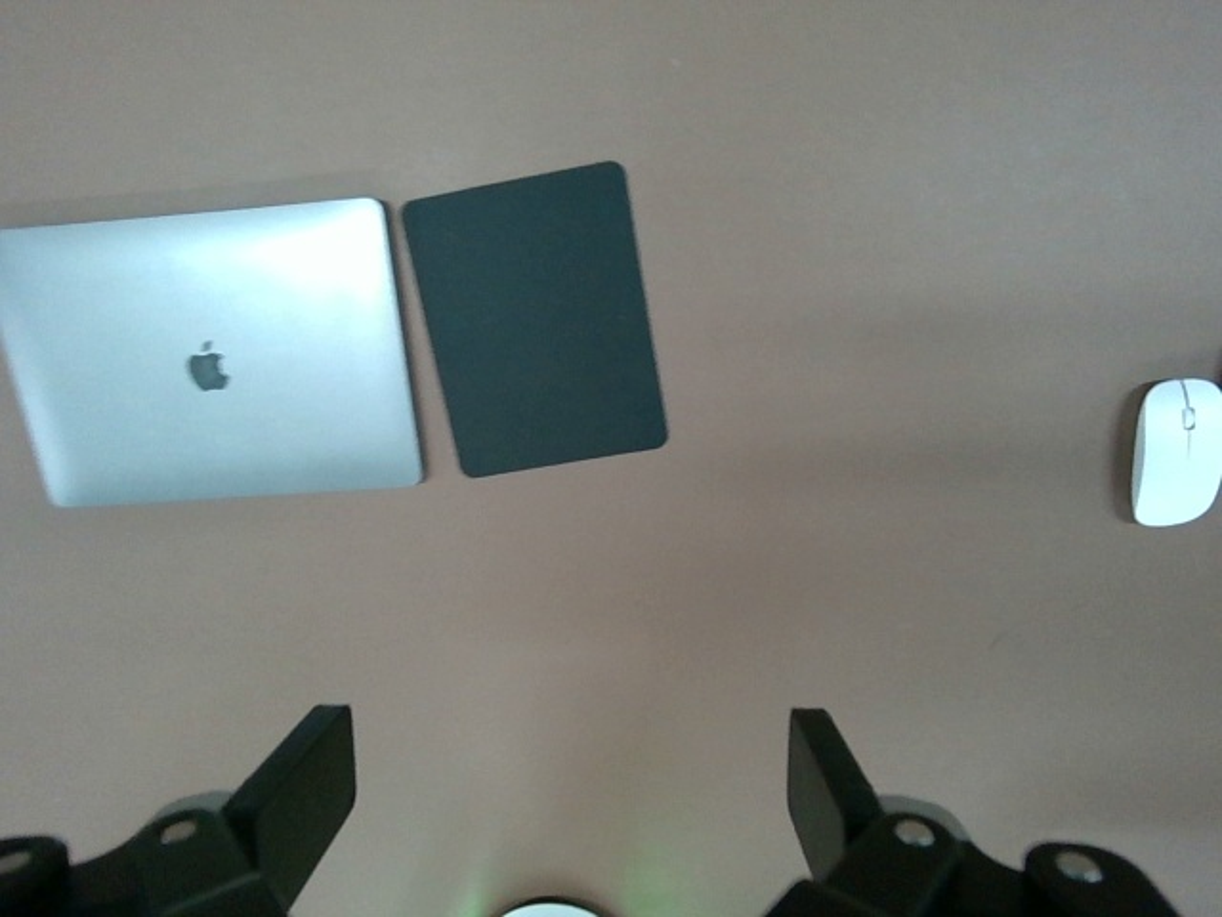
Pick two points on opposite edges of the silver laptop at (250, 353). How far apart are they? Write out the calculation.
Actual span ≈ 30.1 cm
Edges: (14, 374), (402, 340)
Span in the image = √((402 − 14)² + (374 − 340)²) = 389 px
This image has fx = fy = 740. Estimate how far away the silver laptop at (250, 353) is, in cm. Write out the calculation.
Depth = focal length × actual span ÷ span in the image = 740 × 30.1 ÷ 389 = 57.3 cm
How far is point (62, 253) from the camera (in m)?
0.529
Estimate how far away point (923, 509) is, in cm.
57.3
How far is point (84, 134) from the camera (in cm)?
51.4
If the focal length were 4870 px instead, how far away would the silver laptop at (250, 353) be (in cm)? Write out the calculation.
Depth = focal length × actual span ÷ span in the image = 4870 × 30.1 ÷ 389 = 376.8 cm
